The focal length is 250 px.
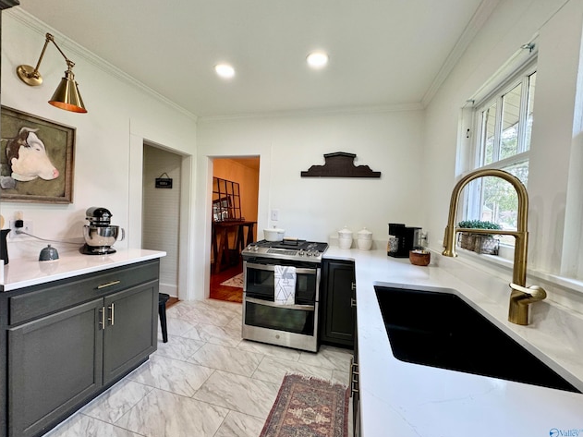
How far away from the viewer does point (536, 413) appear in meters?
0.50

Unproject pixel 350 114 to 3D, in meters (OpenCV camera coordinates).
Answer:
(0.69, -1.21, 2.90)

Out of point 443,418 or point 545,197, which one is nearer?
point 443,418

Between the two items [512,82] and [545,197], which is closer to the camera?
[545,197]

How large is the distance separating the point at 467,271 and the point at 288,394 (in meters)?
1.45

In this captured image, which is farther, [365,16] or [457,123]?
[457,123]

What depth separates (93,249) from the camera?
1899mm

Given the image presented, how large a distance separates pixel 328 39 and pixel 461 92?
102 centimetres

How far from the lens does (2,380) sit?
3.83ft

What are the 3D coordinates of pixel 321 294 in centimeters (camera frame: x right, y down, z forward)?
(28, 71, 233)

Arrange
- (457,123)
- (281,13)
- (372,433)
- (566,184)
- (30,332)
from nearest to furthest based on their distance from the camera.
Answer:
1. (372,433)
2. (566,184)
3. (30,332)
4. (281,13)
5. (457,123)

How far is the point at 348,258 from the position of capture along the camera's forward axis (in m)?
2.26

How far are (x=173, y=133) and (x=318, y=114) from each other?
174cm

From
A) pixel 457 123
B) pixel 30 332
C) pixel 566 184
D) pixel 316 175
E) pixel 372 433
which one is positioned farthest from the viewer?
pixel 316 175

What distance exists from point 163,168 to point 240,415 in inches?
121

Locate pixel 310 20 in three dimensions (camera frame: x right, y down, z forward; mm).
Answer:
(124, -1249, 1580)

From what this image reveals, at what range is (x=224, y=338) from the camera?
2.50 metres

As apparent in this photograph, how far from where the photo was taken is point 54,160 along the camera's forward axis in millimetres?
1827

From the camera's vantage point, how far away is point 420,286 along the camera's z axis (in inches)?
55.8

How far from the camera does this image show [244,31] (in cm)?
170

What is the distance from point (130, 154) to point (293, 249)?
6.11ft

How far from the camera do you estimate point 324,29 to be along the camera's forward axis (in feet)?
5.40

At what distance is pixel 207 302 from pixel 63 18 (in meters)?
3.03
